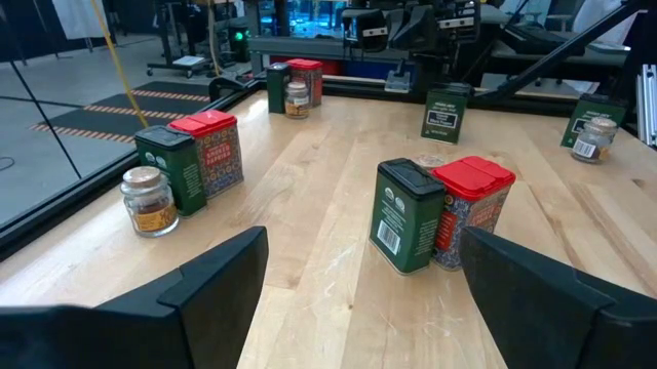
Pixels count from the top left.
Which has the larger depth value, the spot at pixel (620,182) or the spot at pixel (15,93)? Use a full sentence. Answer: Seen from the camera, of the spot at pixel (620,182) and the spot at pixel (15,93) the further one is the spot at pixel (15,93).
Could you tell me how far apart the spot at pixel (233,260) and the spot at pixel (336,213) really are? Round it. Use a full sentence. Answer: Measured in 3D, the distance from the spot at pixel (233,260) to the spot at pixel (336,213) is 28 centimeters.
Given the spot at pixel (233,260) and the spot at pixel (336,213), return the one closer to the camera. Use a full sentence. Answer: Of the spot at pixel (233,260) and the spot at pixel (336,213), the camera is closer to the spot at pixel (233,260).
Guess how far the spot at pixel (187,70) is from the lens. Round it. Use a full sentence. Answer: The spot at pixel (187,70) appears at a camera distance of 417 centimeters.
